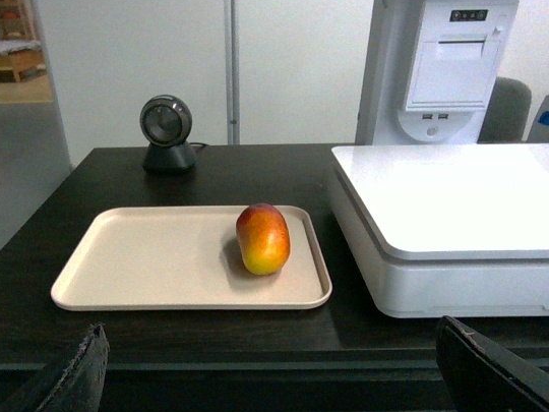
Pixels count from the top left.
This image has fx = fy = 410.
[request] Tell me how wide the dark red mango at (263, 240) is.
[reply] 5.8 centimeters
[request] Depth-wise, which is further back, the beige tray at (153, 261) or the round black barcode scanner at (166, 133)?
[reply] The round black barcode scanner
